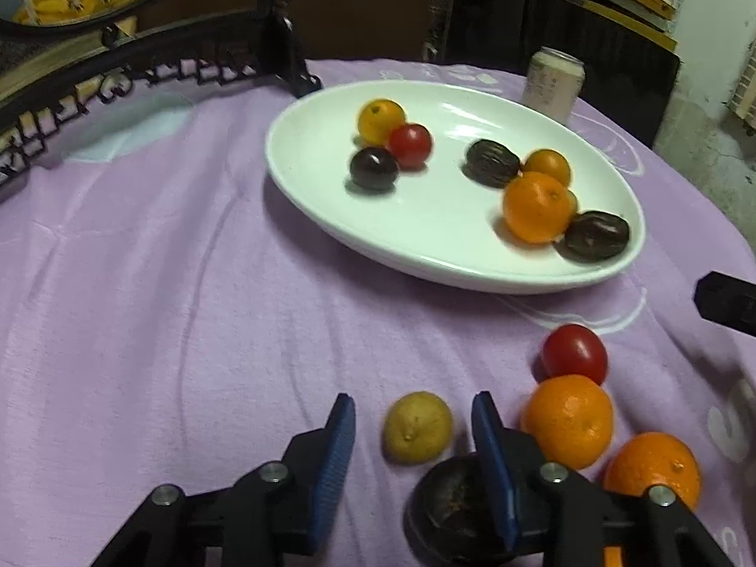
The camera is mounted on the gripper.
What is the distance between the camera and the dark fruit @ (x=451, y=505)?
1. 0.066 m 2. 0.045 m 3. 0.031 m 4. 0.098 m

4.

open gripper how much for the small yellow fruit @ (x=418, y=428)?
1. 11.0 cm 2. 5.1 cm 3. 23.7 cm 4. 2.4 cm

4.

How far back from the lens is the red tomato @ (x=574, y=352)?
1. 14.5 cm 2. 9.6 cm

1.

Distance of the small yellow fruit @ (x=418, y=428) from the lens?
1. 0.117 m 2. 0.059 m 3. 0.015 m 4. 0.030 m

1.

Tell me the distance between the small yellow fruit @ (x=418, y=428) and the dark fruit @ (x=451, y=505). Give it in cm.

2.9 cm.

